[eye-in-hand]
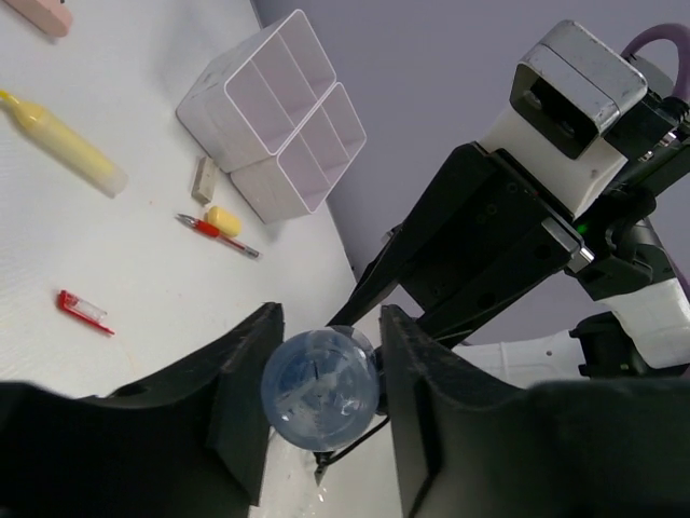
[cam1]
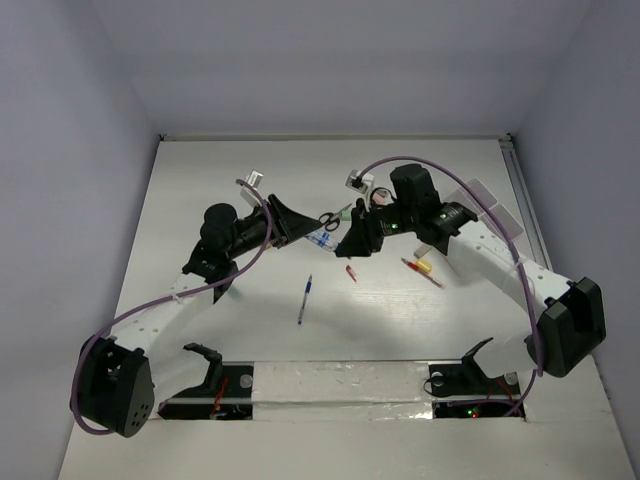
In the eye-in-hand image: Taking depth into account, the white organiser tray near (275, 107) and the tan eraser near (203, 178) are 11.6 cm apart.
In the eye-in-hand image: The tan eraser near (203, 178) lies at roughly 46.0 cm from the camera.
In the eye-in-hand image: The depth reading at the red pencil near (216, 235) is 46.0 cm.
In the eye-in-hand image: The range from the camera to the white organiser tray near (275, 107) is 48.2 cm.
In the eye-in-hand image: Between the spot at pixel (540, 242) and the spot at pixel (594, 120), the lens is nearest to the spot at pixel (594, 120).
